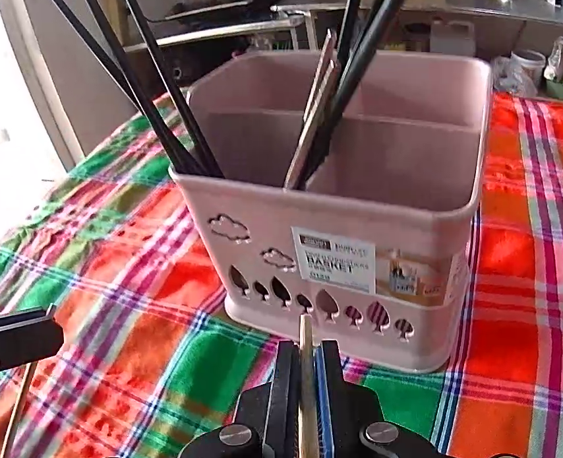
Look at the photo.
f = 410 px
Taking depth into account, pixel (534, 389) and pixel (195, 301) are 8.7 inches apart.
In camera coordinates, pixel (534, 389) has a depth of 6.9 inches.
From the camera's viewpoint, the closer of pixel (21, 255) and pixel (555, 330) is pixel (555, 330).
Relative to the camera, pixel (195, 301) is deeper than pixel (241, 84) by 1.6 inches.
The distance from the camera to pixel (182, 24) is 48.2 inches.
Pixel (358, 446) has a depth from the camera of 2.9 inches.
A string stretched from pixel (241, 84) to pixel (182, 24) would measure 47.4 inches.
